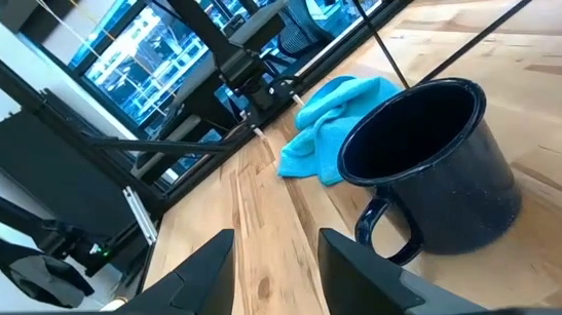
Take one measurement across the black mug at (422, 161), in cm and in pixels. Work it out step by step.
Actual size ≈ 12.7 cm
Edges: (398, 95), (455, 253)
Size in the image = √((455 - 398)² + (253 - 95)²) = 168 px
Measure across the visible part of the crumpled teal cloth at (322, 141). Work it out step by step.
Actual size ≈ 17.0 cm
Edges: (299, 178), (364, 77)
Size in the image = √((364 - 299)² + (178 - 77)²) = 120 px
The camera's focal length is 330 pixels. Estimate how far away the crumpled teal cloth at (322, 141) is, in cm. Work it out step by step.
Distance from the camera = focal length · actual size / size in the image = 330 · 17.0 / 120 = 46.8 cm
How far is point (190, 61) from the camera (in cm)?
354.3
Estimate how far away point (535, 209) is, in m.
0.22
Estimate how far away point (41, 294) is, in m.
2.65
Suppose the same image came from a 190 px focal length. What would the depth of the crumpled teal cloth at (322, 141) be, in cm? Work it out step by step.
Distance from the camera = focal length · actual size / size in the image = 190 · 17.0 / 120 = 26.9 cm
